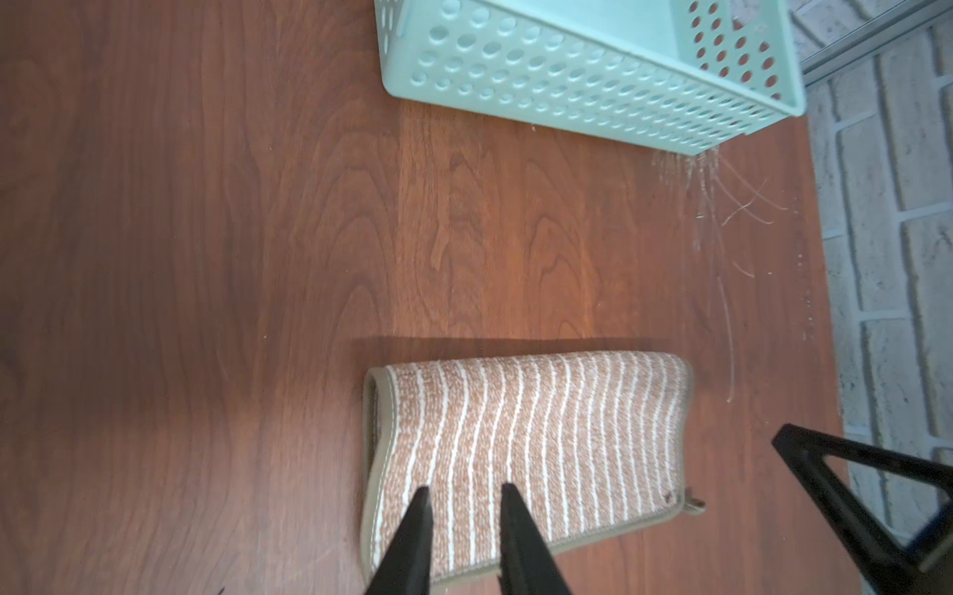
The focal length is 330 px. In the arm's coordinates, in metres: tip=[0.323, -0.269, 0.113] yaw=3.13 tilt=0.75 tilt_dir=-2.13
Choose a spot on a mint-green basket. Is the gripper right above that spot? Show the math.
Mint-green basket: at (653, 73)
Spot straight below the gripper: (399, 435)
Error right in the image ≈ 0.129 m
Error up in the image ≈ 0.192 m
Image right, in the arm's axes = (cos(yaw), sin(yaw)) = (cos(3.13), sin(3.13)) = (-1.000, 0.012)
Image up, in the arm's axes = (-sin(yaw), cos(yaw)) = (-0.012, -1.000)
Move = error right × image right + error up × image up = 0.129 × (-1.000, 0.012) + 0.192 × (-0.012, -1.000) = (-0.131, -0.190) m
New position = tip + move = (0.323, -0.269) + (-0.131, -0.190) = (0.192, -0.459) m
Distance to move = √((-0.131)² + (-0.190)²) = 0.231 m
Lined up (within 0.02 m)? 0.231 ≥ 0.02, so no
